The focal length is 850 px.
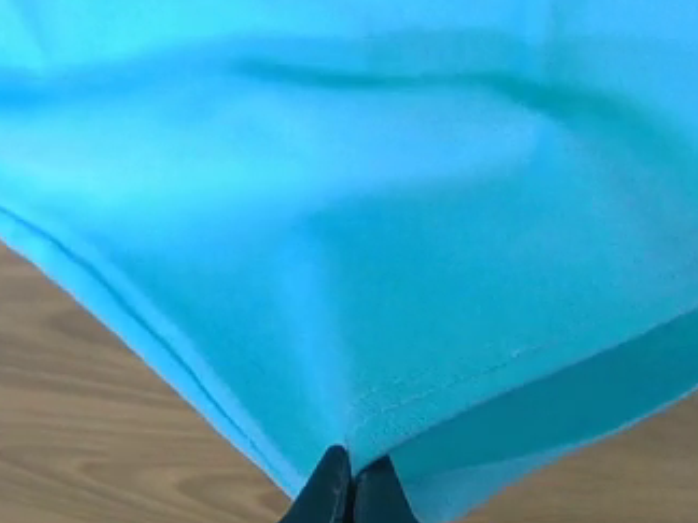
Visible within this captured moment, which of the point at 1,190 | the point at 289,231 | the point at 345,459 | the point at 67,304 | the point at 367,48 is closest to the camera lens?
the point at 345,459

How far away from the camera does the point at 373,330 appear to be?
0.751 ft

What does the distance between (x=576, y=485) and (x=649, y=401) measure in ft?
0.16

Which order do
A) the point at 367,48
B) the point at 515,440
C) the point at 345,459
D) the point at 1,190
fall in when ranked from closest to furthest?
the point at 345,459 < the point at 515,440 < the point at 367,48 < the point at 1,190

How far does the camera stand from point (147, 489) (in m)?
0.33

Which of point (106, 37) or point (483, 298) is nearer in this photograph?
point (483, 298)

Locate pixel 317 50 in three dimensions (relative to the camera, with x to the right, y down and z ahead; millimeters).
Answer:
(-8, -54, 225)

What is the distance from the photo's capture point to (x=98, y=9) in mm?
245

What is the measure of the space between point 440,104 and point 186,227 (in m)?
0.08

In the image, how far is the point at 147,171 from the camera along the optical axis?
0.826ft

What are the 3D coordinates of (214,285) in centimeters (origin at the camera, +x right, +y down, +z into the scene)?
(-3.9, 0.7, 25.0)

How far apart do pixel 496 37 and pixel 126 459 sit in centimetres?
21.2

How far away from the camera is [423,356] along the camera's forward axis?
224mm

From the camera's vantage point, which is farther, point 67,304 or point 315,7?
point 67,304

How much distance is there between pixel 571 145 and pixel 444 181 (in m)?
0.03

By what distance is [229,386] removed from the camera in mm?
246

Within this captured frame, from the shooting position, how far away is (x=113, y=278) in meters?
0.26

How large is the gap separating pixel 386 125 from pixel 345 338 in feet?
0.19

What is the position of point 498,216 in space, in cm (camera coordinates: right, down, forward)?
(3.9, -1.1, 21.8)

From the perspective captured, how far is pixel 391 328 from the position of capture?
0.23 metres

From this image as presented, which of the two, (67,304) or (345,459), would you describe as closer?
(345,459)

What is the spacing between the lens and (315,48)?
225mm

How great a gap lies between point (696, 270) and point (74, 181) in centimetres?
17.9
